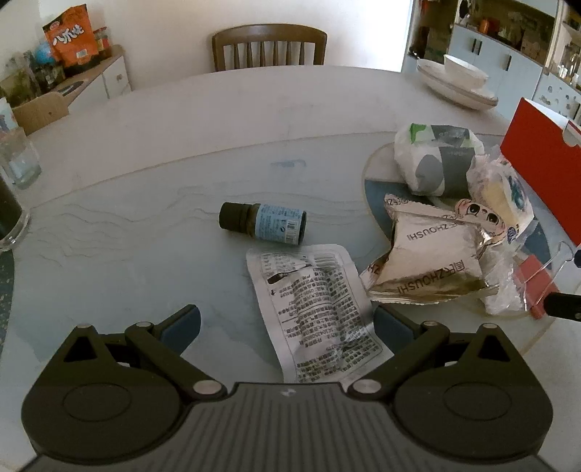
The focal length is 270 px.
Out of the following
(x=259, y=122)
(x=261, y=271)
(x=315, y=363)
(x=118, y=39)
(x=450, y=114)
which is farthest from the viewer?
(x=118, y=39)

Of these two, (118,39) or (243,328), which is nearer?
(243,328)

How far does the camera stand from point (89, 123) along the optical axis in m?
0.346

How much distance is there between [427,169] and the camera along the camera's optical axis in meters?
0.222

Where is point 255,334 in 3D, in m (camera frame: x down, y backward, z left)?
(0.056, -0.156, 0.019)

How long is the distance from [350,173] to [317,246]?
0.099 meters

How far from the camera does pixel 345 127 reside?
31.3 cm

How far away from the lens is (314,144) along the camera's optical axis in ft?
0.929

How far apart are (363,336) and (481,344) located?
0.273ft

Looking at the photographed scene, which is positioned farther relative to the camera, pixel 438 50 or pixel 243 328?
pixel 438 50

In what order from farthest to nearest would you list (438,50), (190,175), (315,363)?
(438,50), (190,175), (315,363)

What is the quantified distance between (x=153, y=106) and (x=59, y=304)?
33.6cm

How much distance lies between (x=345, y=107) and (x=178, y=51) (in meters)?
0.908

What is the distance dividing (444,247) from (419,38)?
10.384 feet

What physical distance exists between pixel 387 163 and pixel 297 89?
223 millimetres

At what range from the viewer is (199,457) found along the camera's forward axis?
36 mm

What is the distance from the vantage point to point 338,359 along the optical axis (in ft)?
0.449

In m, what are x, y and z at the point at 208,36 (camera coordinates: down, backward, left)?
(-0.820, -0.823, 0.313)

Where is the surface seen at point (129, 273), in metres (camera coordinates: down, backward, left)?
(0.024, -0.177, 0.117)

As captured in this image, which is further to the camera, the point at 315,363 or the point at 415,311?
the point at 415,311

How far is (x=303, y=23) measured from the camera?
2.871ft

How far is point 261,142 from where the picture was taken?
283 millimetres

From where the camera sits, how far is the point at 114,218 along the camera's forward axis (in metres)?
0.211
